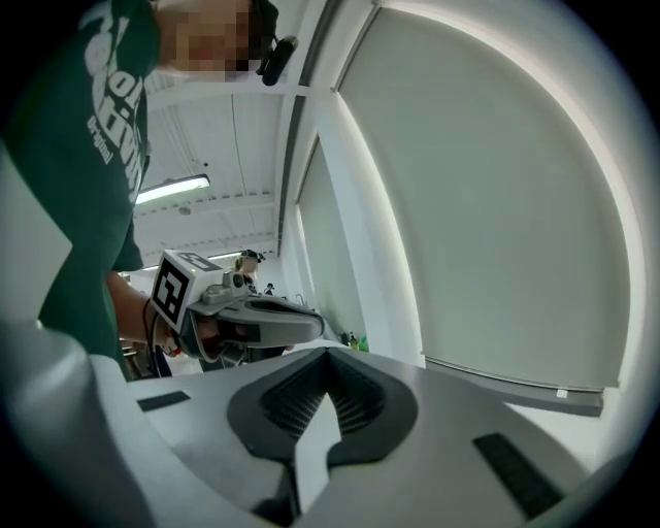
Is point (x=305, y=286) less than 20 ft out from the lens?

Yep

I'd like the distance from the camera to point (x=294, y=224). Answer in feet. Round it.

8 ft

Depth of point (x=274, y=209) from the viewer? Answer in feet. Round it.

9 ft

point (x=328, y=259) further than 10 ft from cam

Nope

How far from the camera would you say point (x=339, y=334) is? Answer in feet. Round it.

5 ft

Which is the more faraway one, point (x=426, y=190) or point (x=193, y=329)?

Point (x=426, y=190)

